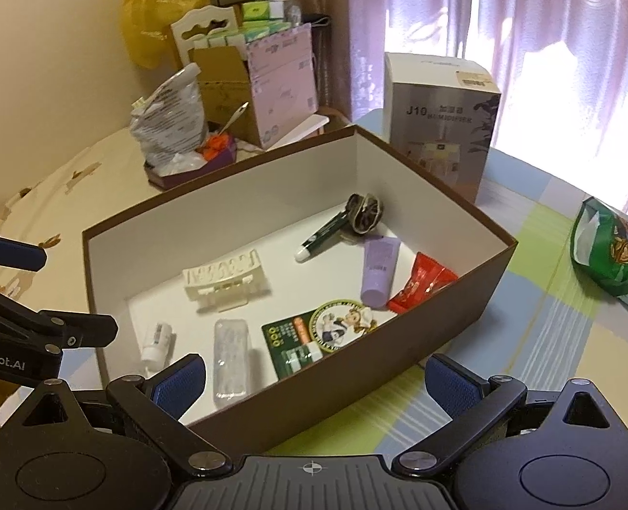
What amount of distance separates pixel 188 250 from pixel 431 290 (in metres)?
0.275

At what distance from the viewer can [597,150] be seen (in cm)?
103.4

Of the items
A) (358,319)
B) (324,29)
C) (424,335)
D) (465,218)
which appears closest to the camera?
(424,335)

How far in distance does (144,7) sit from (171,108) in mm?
557

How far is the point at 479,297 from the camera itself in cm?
30.4

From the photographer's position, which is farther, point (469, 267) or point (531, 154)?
point (531, 154)

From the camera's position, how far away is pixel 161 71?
133.9 centimetres

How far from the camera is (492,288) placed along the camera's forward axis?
312 millimetres

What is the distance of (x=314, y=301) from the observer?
0.386m

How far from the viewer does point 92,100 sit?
49.06 inches

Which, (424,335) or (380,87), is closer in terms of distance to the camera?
(424,335)

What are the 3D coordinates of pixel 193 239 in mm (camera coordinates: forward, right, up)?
(400, -139, 18)

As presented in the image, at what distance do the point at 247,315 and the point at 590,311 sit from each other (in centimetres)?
41.6

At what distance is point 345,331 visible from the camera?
356mm

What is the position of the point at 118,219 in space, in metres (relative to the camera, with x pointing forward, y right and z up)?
(0.331, -0.202, 0.039)

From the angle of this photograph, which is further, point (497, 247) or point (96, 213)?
point (96, 213)

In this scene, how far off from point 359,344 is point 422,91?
0.980 feet

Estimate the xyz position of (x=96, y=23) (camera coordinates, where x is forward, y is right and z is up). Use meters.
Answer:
(1.046, -0.890, 0.965)

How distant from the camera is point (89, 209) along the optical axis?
3.372 feet

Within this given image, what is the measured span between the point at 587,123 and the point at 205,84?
55.85 inches

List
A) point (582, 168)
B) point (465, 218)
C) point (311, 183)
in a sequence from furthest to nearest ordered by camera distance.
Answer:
point (582, 168)
point (311, 183)
point (465, 218)

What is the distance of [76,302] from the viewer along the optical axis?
2.496 feet

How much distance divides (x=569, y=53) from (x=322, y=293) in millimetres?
1307
